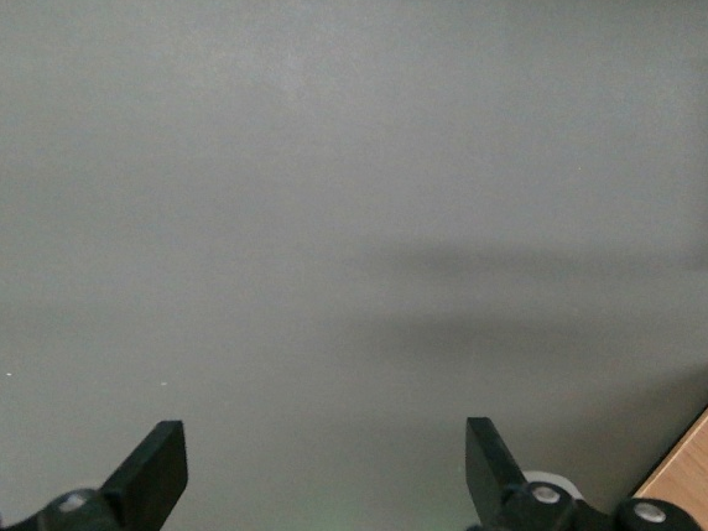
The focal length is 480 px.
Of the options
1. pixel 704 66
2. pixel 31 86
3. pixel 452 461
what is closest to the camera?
pixel 704 66

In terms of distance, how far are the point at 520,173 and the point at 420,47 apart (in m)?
0.166

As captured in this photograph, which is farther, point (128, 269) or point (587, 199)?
point (128, 269)

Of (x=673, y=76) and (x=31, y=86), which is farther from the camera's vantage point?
(x=31, y=86)

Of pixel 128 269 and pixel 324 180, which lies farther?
pixel 128 269

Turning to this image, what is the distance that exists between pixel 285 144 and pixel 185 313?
0.236 metres

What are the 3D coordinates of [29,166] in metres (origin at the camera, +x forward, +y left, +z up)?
(0.539, 0.365, 0.111)

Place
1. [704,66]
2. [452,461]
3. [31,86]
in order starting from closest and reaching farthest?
[704,66] < [31,86] < [452,461]

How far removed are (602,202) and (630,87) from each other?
116mm

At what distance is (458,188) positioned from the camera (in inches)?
20.26

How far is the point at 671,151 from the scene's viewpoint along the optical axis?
1.609 ft

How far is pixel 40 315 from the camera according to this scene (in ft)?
1.933

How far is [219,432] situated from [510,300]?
401mm

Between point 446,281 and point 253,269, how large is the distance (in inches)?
8.71

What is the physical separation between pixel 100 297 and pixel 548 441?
1.891 ft

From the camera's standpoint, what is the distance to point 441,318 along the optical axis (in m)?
0.556

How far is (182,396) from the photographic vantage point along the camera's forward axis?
0.607 m

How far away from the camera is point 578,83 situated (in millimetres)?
479

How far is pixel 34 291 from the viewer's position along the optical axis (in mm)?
581

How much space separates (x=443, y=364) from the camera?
571 mm

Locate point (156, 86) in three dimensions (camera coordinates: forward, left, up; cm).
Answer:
(50.6, 20.8, 18.9)

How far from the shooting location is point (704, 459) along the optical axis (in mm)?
534

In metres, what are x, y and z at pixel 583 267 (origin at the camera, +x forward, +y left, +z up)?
(0.529, -0.255, -0.003)
